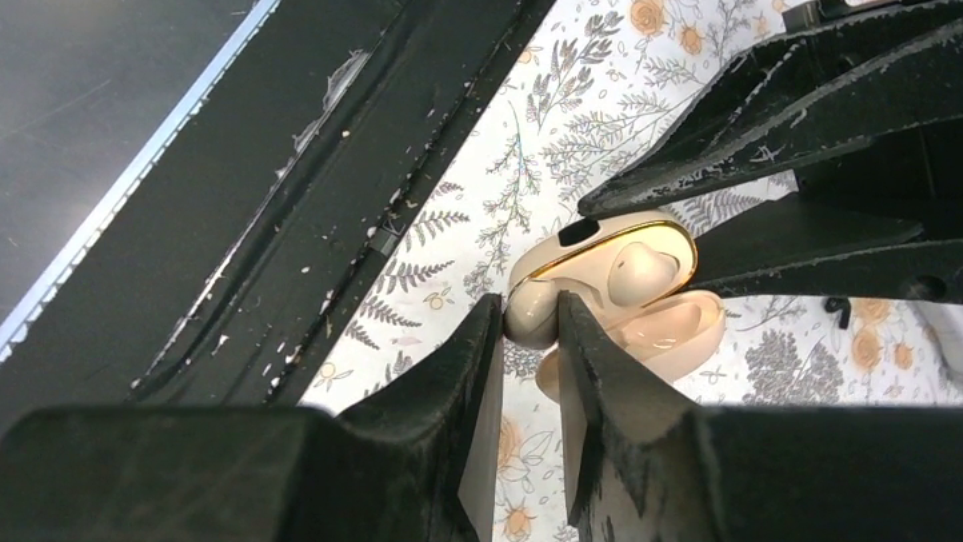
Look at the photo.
**how far is the charging case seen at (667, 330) off the gripper centerline, left or right, in millimetres? Format: JSON Positive means right.**
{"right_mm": 36}

**tcp to the earbud seen at (643, 268) along the approach axis, how far
[millimetres] Format: JSON**
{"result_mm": 7}

**How far back from the lens is the charging case, in millimetres? Format: JSON**
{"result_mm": 150}

**L/R offset to the earbud seen at (643, 268) from the tips, in millimetres? Format: JSON Positive means right.**
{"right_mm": 29}

